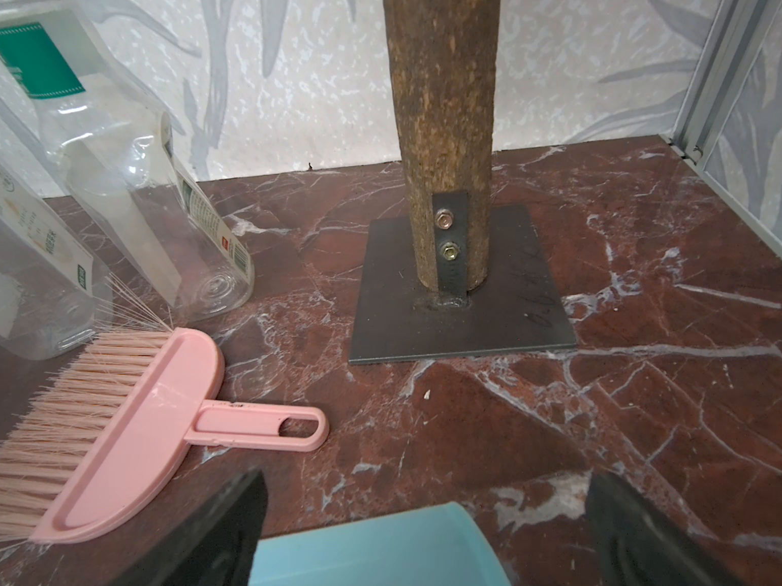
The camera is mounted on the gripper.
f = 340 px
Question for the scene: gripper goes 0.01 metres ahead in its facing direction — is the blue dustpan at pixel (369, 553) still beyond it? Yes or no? Yes
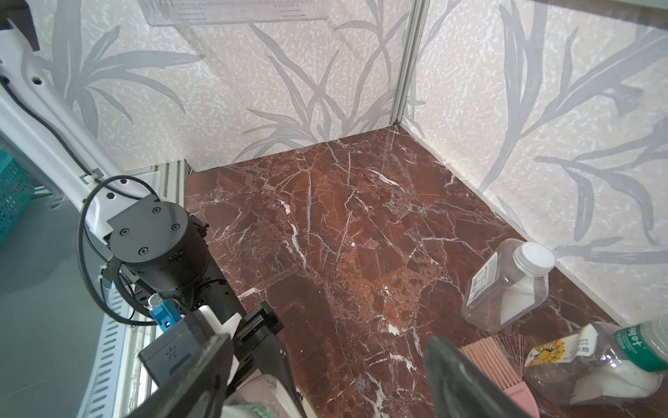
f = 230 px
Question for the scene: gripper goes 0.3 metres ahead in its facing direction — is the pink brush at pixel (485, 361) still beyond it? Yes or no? No
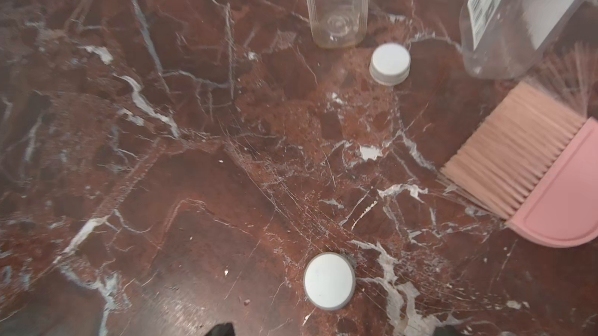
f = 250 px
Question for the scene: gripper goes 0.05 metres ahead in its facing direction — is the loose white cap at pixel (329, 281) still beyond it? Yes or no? Yes
